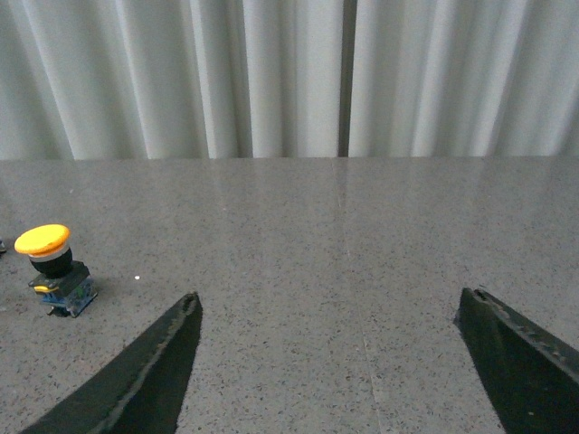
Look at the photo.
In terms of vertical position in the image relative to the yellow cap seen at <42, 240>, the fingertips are further down.
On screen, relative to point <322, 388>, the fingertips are higher.
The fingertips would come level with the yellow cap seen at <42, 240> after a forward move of 162 mm.
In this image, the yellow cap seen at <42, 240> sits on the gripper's left.
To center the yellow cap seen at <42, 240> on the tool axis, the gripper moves 205 mm left and 85 mm down.
